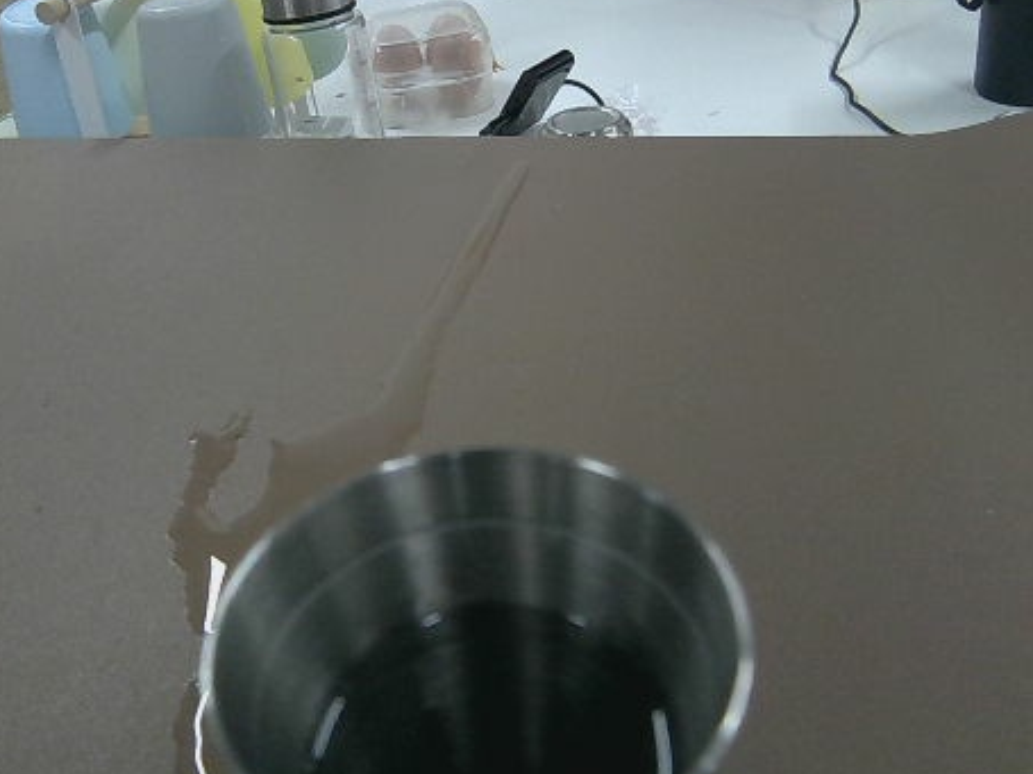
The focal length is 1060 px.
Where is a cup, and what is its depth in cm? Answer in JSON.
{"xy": [493, 623], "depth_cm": 12.6}
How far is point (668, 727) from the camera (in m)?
0.11
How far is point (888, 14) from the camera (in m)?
0.90
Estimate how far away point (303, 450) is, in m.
0.31
